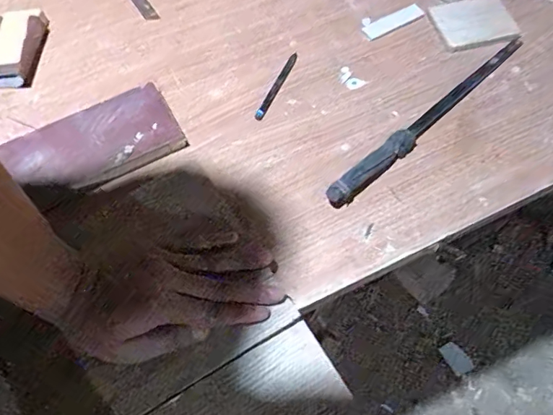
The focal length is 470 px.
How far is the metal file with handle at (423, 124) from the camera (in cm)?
49.4
